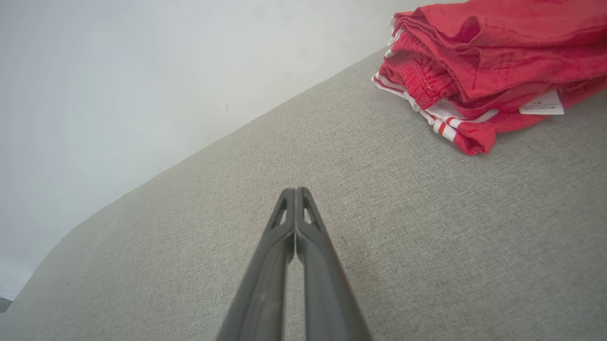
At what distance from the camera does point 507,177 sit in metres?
0.15

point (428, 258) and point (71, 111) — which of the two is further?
point (71, 111)

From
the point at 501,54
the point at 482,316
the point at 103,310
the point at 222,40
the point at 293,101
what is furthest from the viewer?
the point at 222,40

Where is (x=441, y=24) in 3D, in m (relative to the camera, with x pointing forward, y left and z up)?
(0.171, -0.105, 0.109)

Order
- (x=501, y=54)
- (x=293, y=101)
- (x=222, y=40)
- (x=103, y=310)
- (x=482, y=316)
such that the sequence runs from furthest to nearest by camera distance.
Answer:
(x=222, y=40) > (x=293, y=101) > (x=103, y=310) > (x=501, y=54) > (x=482, y=316)

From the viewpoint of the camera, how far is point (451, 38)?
0.522 ft

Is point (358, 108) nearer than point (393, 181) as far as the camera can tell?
No

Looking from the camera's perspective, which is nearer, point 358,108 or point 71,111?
point 358,108

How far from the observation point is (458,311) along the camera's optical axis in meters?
0.12

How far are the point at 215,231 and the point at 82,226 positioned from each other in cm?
48.1

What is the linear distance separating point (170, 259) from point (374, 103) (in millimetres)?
285

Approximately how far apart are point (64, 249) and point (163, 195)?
0.30 meters

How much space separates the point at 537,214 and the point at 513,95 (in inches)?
3.18

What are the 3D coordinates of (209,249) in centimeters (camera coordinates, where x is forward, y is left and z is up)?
(22.9, 9.1, -7.9)

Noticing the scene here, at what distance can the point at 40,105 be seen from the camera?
54.5cm

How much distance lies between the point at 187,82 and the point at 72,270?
1.414 ft

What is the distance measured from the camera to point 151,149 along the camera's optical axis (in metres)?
0.65

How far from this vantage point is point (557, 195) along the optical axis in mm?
132

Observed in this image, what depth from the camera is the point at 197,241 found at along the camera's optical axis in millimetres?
243

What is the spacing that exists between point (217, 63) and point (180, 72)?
0.299 feet

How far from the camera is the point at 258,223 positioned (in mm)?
222

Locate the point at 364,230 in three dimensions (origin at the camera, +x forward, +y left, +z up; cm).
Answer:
(17.2, -4.6, -4.5)

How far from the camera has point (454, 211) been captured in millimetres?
153
